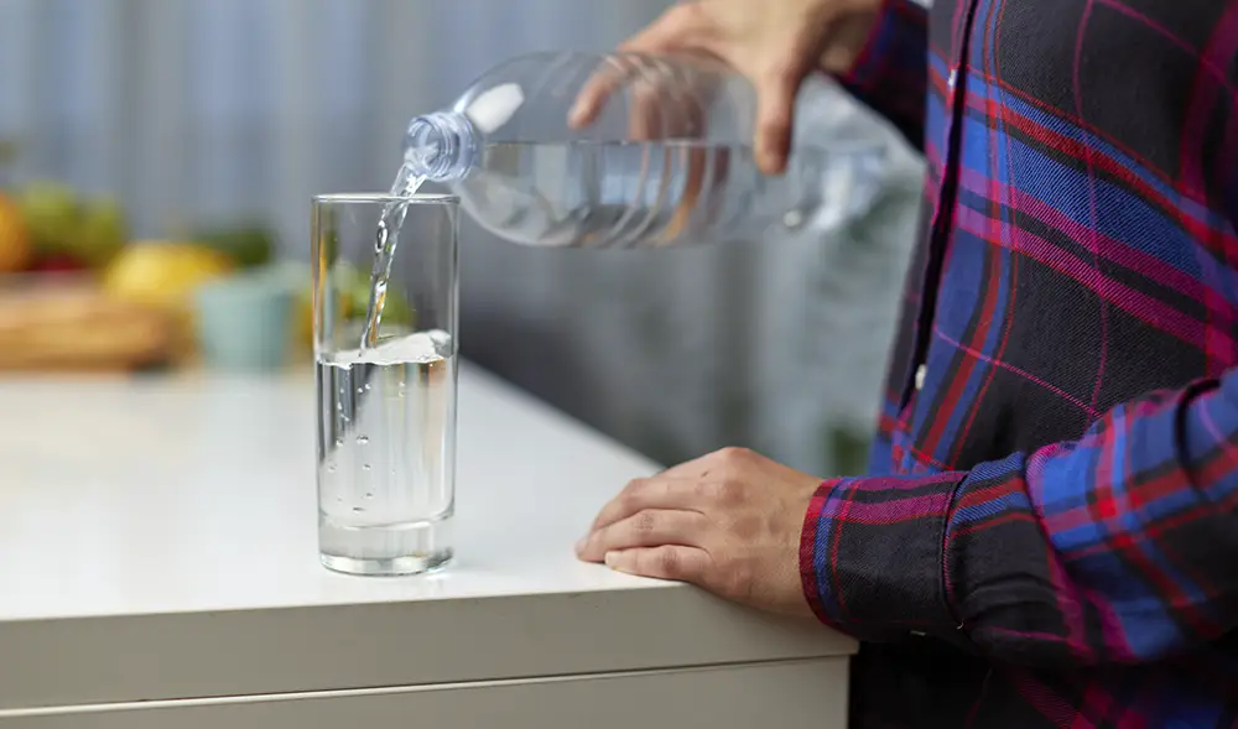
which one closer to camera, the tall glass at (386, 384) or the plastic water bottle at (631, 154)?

The tall glass

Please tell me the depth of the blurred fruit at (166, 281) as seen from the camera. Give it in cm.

163.0cm

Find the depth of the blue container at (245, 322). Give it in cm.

154.0cm

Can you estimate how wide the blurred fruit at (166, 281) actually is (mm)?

82mm

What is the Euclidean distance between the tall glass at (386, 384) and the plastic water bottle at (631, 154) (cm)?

28.4cm

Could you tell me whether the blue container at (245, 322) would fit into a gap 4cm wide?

Nope

